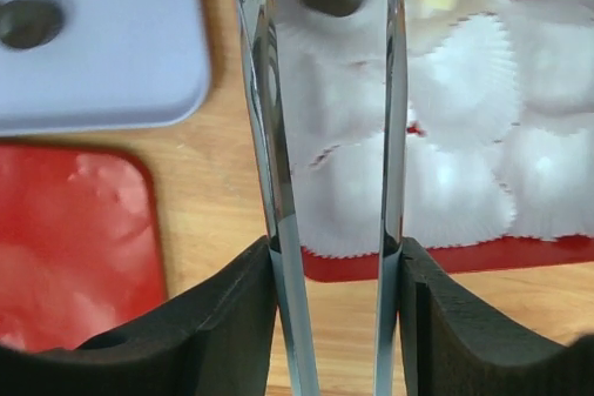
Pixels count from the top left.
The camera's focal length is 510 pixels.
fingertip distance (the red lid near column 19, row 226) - 29.1 cm
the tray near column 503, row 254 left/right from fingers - 8.7 cm to the right
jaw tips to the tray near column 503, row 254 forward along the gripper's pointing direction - 7.2 cm
